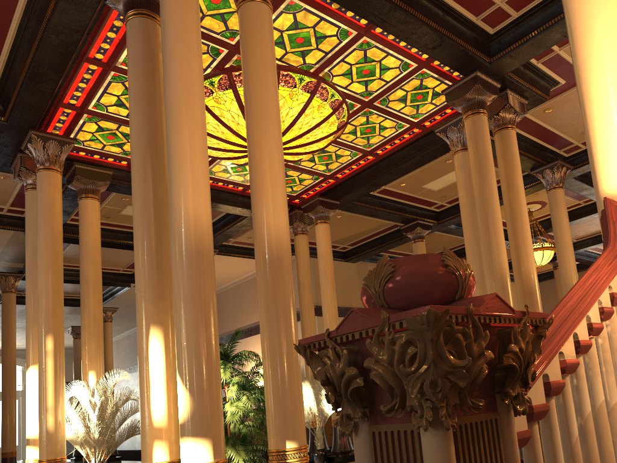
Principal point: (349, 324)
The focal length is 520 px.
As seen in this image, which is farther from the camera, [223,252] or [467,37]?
[223,252]

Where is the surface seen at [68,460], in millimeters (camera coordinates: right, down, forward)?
(-12632, 6144, 23678)

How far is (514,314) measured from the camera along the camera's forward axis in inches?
48.6

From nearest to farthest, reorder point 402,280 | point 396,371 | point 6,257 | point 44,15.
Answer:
point 396,371, point 402,280, point 44,15, point 6,257

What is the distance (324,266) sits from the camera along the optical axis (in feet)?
38.7

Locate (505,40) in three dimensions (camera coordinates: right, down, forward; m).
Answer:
(2.15, -4.03, 7.44)

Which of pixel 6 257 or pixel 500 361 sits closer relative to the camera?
pixel 500 361

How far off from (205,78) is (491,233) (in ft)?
15.6

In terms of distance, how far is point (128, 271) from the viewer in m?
17.0

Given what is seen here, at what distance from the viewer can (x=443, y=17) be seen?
6888 millimetres

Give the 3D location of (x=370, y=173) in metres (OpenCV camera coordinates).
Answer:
(0.40, -3.25, 11.29)

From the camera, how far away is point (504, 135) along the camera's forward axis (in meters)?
8.47

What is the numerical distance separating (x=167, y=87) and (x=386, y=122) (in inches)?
222

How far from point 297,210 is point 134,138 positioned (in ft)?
24.1

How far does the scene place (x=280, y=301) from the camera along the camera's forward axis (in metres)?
4.82

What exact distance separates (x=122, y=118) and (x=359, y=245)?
9322 millimetres

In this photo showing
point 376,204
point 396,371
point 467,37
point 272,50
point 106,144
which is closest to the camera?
point 396,371

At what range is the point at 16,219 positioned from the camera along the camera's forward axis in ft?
38.8

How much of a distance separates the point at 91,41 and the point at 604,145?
6693 millimetres

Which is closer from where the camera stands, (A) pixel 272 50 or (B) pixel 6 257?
(A) pixel 272 50

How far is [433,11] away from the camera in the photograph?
6.74 m

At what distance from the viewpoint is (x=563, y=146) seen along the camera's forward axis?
1131 cm

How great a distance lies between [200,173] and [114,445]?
5.82 m
